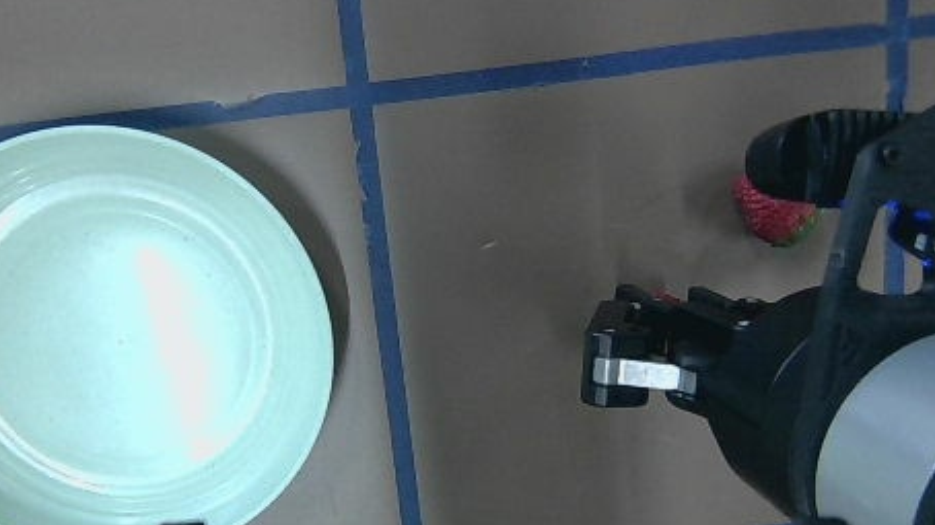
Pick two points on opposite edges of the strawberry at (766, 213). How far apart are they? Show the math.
Actual size ≈ 3.4 cm
Endpoints: (735, 200), (809, 231)
Size in pixels = √((809 − 735)² + (231 − 200)²) = 80 px
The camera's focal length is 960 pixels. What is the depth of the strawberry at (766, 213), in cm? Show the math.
Depth = focal length × actual size / size in pixels = 960 × 3.4 / 80 = 40.8 cm
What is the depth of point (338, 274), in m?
0.44
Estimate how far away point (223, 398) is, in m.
0.45
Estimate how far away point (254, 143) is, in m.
0.42
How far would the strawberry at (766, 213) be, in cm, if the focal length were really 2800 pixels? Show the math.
Depth = focal length × actual size / size in pixels = 2800 × 3.4 / 80 = 119.0 cm
